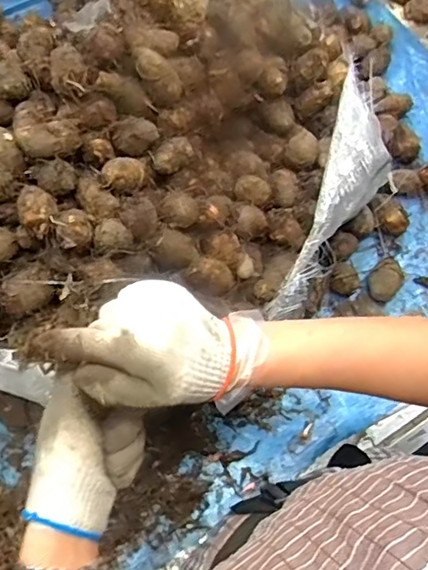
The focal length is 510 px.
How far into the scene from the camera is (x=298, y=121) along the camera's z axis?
2.075ft

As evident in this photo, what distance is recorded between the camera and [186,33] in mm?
562

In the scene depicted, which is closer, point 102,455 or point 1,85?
point 102,455

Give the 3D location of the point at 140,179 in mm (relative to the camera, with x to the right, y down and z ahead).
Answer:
(-75, -109, 528)

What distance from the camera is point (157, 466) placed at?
59.1cm

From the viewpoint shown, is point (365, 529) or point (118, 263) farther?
point (118, 263)

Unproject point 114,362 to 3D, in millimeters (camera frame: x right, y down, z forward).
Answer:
(-67, 53, 348)

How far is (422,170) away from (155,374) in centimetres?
51.5

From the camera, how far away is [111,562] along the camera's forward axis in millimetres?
558

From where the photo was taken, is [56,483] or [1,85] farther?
[1,85]

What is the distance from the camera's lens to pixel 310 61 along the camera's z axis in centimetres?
59.6

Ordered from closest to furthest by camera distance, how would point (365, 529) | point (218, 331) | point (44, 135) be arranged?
point (365, 529)
point (218, 331)
point (44, 135)

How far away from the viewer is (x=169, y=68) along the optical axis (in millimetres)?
529

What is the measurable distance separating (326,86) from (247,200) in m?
0.170

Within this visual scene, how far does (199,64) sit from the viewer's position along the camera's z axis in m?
0.567

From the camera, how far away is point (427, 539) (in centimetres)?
25.4

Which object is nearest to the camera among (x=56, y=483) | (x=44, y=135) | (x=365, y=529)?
(x=365, y=529)

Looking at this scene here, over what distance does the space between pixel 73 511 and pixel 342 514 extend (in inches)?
7.03

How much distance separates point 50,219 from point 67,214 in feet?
0.055

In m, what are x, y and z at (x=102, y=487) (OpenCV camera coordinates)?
(-0.081, 0.147, 0.371)

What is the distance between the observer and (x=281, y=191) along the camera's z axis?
1.902 feet

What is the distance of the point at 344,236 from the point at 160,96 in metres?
0.302

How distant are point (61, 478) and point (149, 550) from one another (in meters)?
0.267
